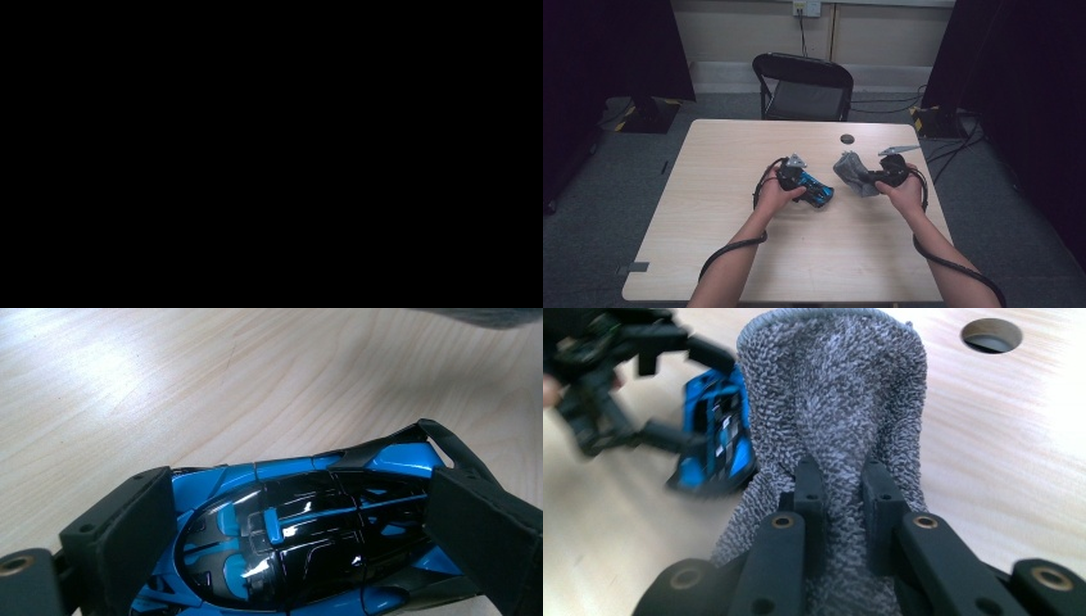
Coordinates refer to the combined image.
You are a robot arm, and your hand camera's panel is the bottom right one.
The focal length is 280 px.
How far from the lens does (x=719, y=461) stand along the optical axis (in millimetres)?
200

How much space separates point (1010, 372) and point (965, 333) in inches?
2.47

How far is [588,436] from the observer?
16.7 centimetres

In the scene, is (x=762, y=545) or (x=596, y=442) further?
(x=596, y=442)

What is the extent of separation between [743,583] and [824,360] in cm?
7.6

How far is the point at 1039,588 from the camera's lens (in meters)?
0.05

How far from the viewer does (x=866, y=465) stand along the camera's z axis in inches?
3.81

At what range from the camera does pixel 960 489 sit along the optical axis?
18.7 cm

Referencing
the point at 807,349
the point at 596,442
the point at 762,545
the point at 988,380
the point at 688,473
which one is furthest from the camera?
the point at 988,380

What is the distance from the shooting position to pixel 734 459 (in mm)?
198

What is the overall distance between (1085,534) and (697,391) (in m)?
0.29

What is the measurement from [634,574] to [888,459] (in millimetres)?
200

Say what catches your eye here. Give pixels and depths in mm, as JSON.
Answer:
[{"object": "grey cloth", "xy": [832, 417], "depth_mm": 98}]

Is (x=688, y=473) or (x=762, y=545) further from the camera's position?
(x=688, y=473)

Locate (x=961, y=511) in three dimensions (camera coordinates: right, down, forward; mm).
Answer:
(96, 32, 179)

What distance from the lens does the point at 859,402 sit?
9.8 cm

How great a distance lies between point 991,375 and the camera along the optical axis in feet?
0.74

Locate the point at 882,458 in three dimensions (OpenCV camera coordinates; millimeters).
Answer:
(27, -1, 108)
